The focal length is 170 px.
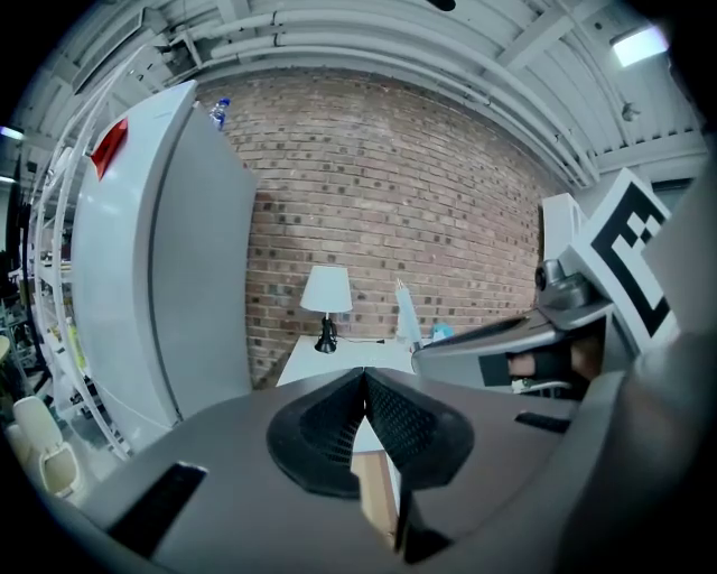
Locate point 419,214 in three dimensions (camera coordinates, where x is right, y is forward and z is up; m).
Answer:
(0.323, 0.854, 0.372)

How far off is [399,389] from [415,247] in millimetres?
876

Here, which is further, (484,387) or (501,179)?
(501,179)

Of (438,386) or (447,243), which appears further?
(447,243)

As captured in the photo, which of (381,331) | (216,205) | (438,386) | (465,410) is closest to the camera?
(465,410)

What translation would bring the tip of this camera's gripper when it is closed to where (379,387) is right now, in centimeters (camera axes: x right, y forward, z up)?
(0.3, -2.3, -0.6)

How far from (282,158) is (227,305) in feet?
2.508

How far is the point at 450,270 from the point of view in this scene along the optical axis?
2.998 feet

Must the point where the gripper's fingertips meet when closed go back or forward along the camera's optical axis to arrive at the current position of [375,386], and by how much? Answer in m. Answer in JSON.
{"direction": "back", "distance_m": 0.019}

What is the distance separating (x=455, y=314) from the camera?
0.948m

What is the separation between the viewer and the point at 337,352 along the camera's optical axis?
69.5 centimetres

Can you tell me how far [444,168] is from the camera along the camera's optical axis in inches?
33.42

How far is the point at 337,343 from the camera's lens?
2.560ft

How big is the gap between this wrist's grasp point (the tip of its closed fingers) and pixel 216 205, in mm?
642

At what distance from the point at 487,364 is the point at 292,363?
0.632m

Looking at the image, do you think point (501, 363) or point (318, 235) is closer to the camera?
point (501, 363)

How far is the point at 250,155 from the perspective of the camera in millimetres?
691

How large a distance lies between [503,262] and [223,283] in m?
1.580

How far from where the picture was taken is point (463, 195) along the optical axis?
0.882 metres

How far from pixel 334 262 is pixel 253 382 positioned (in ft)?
2.773

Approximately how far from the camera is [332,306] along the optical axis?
2.010 feet

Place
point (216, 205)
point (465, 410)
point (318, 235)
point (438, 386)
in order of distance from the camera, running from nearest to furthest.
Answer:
point (465, 410)
point (438, 386)
point (216, 205)
point (318, 235)

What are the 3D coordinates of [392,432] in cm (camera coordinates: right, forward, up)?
(1.8, 7.3, -8.0)

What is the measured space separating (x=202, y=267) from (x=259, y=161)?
668 mm

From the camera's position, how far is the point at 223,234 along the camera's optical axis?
0.494 m

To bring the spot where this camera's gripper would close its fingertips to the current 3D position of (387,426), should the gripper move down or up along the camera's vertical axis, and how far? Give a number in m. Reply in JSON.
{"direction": "down", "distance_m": 0.027}

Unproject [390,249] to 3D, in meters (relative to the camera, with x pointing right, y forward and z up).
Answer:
(0.157, 0.851, 0.173)
